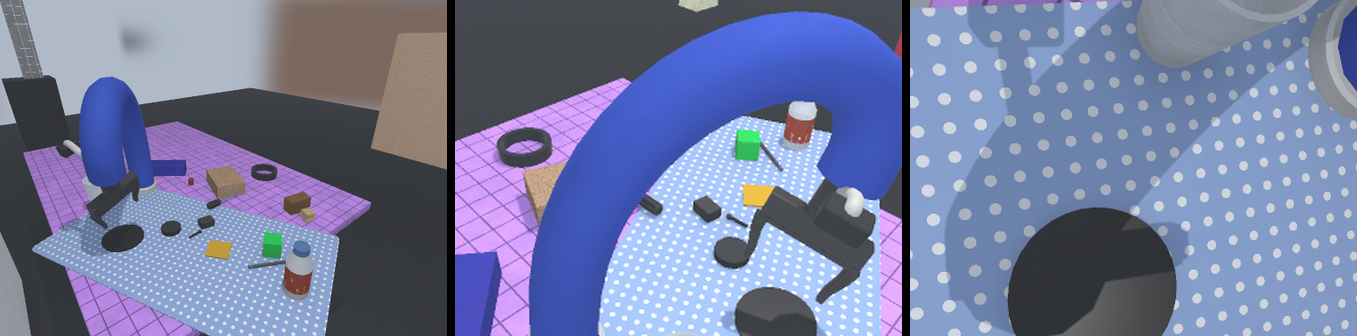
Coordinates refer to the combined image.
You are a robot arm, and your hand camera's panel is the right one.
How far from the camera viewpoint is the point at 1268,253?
0.849 feet

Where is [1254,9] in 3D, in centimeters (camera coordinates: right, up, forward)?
(6.4, 8.3, 20.1)

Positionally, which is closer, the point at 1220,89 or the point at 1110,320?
the point at 1110,320

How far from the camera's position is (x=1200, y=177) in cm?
24.7

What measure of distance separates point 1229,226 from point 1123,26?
5.76 inches

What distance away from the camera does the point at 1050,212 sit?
0.727 ft

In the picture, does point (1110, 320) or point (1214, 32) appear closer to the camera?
point (1214, 32)

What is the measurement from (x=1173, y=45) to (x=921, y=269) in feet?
0.597

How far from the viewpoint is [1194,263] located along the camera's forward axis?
24.4 centimetres

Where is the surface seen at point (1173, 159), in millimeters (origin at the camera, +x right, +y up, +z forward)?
(26, 5, 243)

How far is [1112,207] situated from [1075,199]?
2.3cm

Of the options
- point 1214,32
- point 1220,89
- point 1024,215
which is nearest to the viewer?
point 1214,32

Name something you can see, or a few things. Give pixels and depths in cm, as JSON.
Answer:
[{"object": "coaster", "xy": [1092, 292], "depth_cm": 22.2}, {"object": "cup", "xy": [1213, 21], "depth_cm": 16.0}]

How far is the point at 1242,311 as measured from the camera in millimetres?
252

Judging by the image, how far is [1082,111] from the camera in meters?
0.228

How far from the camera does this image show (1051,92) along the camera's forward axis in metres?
0.224

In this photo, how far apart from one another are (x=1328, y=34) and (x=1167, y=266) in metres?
0.189

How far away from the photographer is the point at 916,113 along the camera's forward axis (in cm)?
20.5
